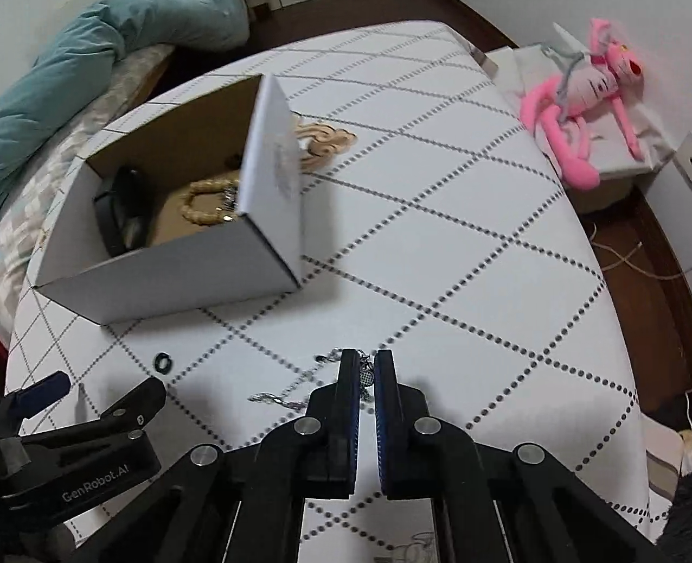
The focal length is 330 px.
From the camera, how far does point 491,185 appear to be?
189 millimetres

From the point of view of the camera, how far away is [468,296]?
0.16m

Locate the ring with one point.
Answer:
(164,362)

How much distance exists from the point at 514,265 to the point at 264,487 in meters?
0.16

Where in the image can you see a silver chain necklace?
(282, 397)

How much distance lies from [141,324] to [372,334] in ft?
0.53

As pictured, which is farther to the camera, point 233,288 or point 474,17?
point 474,17

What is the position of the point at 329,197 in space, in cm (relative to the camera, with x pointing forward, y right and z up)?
(21.1, -1.1, 5.4)

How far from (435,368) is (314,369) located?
0.198 feet

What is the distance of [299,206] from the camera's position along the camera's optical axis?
208 mm

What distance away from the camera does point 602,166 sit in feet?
1.46

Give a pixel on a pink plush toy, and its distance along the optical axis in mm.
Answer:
[580,106], 483 mm

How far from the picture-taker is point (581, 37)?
0.50 metres

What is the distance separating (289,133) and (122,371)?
7.87 inches

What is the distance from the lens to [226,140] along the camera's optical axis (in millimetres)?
220

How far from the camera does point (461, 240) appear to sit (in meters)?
0.18

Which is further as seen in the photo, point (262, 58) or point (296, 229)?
point (262, 58)

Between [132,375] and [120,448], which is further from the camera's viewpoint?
[132,375]

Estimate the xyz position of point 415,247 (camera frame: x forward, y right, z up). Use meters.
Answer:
(0.183, 0.039, 0.019)

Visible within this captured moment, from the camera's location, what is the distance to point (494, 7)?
0.83m
